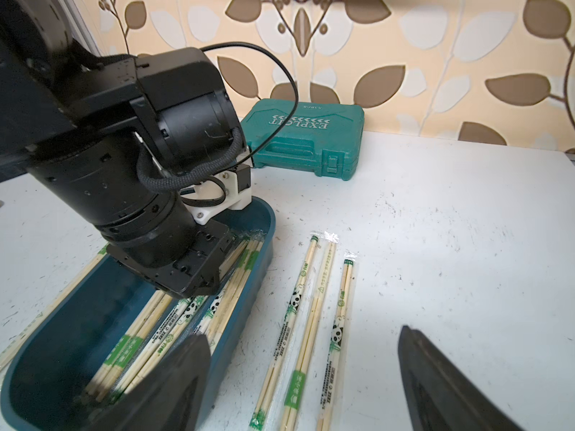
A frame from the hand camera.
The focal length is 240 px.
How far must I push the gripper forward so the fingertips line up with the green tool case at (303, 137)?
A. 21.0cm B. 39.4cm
B.
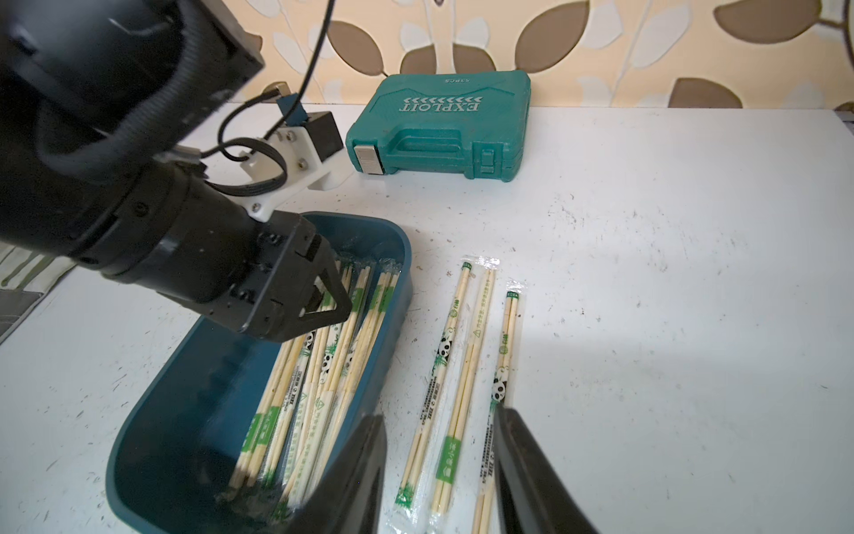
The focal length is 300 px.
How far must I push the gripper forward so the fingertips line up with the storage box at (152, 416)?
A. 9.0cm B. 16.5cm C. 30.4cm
A.
